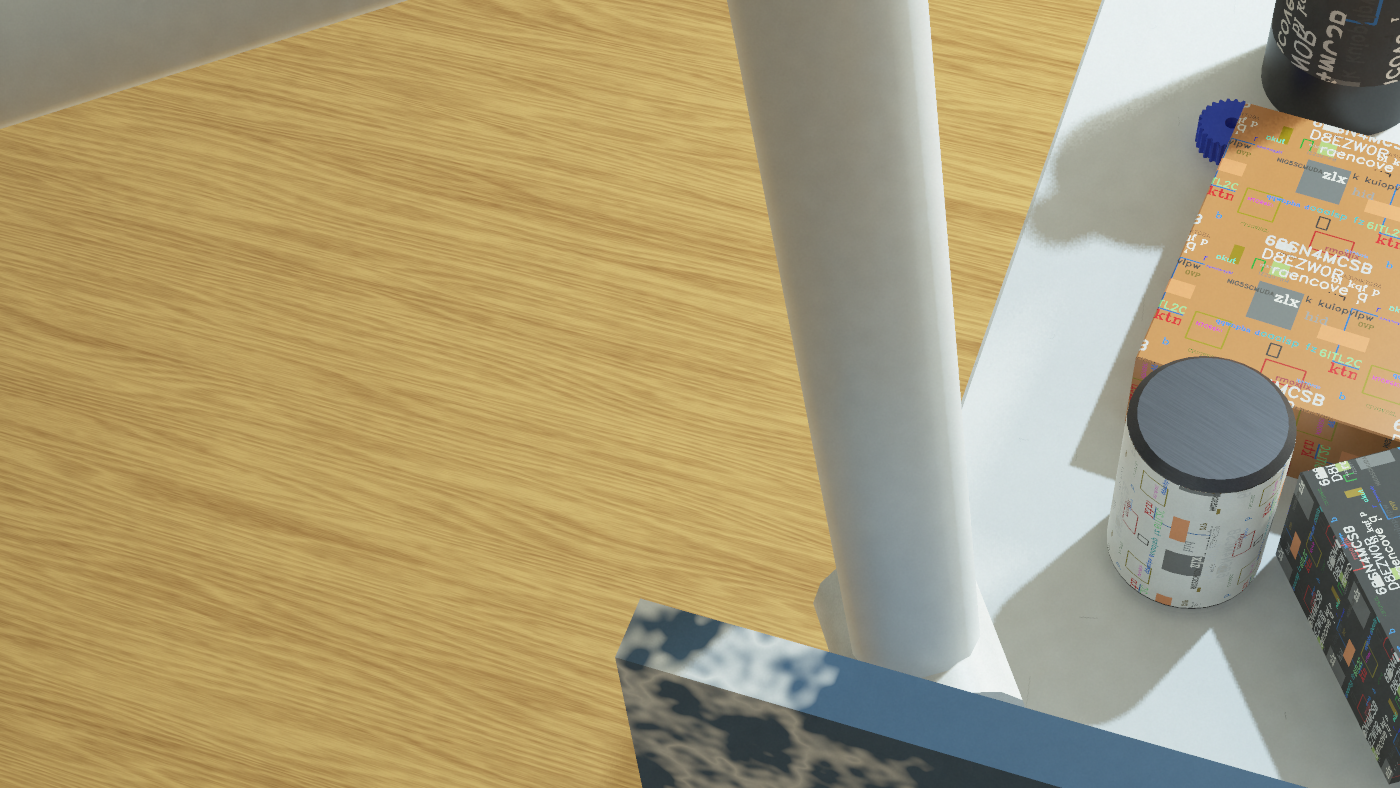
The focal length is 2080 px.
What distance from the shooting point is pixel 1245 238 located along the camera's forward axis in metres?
1.052

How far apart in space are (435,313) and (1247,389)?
3.763 feet

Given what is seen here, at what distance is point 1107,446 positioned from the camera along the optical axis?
41.43 inches

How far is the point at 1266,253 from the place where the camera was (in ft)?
3.431

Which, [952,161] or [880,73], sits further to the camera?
[952,161]

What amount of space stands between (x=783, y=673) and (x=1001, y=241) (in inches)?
56.35

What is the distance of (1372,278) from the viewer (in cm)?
103.2

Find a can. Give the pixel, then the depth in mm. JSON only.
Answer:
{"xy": [1199, 480], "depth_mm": 909}

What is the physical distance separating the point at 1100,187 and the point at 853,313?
0.630m

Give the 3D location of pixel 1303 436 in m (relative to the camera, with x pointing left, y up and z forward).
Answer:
(-0.291, -0.020, 1.005)

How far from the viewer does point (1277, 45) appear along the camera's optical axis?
115.1 cm

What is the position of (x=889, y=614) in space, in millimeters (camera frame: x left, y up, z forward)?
(-63, -73, 694)

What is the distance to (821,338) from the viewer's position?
57.1 cm

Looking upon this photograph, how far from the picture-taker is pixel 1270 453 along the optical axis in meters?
0.913

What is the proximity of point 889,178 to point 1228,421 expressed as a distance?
0.458 m

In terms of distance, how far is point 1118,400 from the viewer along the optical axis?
106.8 centimetres

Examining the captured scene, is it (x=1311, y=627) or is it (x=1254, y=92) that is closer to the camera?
(x=1311, y=627)

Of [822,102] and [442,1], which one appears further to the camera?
[442,1]
